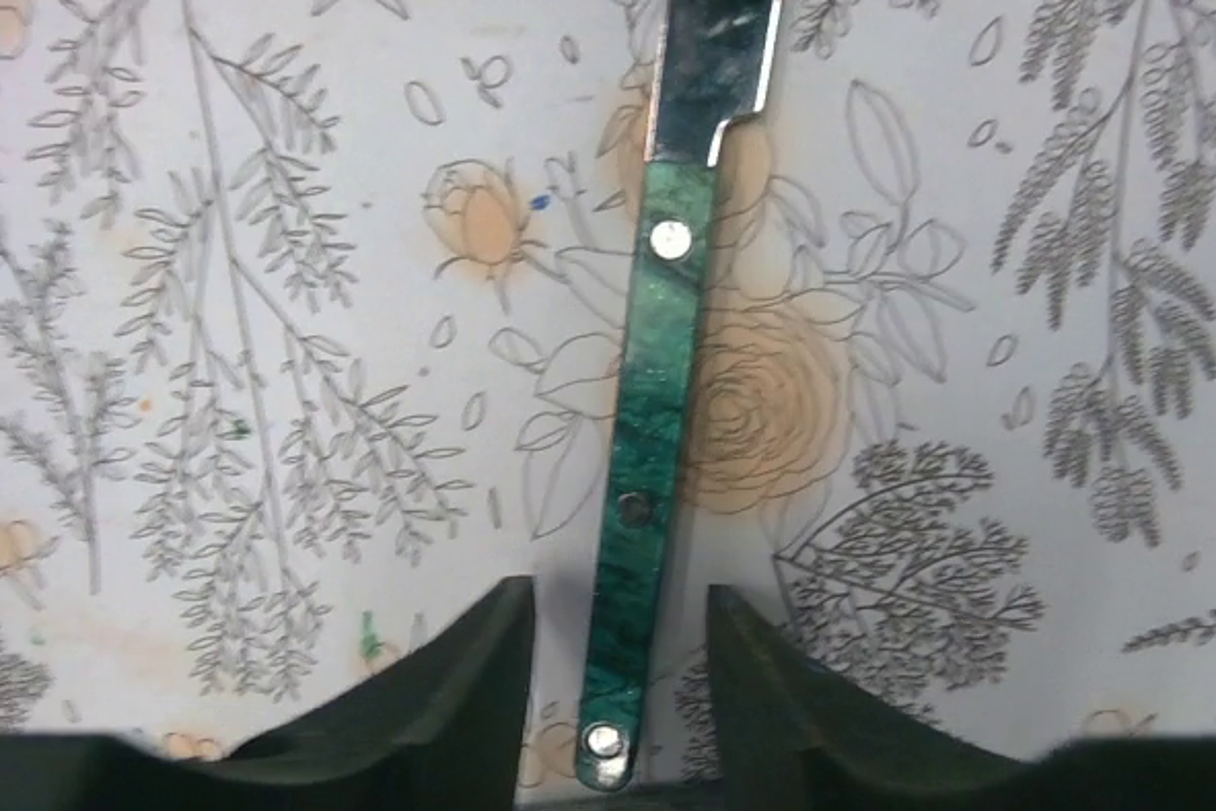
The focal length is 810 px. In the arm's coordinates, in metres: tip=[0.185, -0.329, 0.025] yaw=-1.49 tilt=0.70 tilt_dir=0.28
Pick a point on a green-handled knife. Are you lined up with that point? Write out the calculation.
Green-handled knife: pixel (717, 42)
Going straight down, the gripper lands at: (618, 598)
Offset right in the image ≈ 0.017 m
Offset up in the image ≈ 0.094 m
Image right, in the arm's axes = (cos(yaw), sin(yaw)) = (cos(-1.49), sin(-1.49)) = (0.081, -0.997)
Image up, in the arm's axes = (-sin(yaw), cos(yaw)) = (0.997, 0.081)
Move = offset right · image right + offset up · image up = 0.017 · (0.081, -0.997) + 0.094 · (0.997, 0.081) = (0.095, -0.009) m
New position = tip + move = (0.185, -0.329) + (0.095, -0.009) = (0.280, -0.338) m
Length of the move = √(0.095² + (-0.009)²) = 0.095 m
Lined up (within 0.02 m)? 0.095 ≥ 0.02, so no
